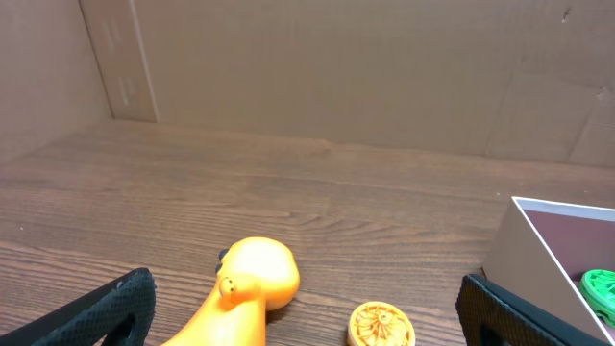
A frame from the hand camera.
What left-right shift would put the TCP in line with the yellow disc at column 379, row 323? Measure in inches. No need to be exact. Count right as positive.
2
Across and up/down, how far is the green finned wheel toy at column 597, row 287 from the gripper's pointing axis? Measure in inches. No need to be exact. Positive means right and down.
11, 6
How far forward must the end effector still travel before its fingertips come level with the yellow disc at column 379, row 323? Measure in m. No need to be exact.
0.10
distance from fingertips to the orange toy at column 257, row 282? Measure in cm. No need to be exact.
15
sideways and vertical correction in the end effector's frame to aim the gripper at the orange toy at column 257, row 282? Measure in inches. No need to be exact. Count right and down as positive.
-1, 4
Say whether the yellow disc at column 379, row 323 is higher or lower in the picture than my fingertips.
lower
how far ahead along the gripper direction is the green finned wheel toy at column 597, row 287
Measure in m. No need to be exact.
0.14
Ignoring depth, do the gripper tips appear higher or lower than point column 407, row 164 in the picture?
lower
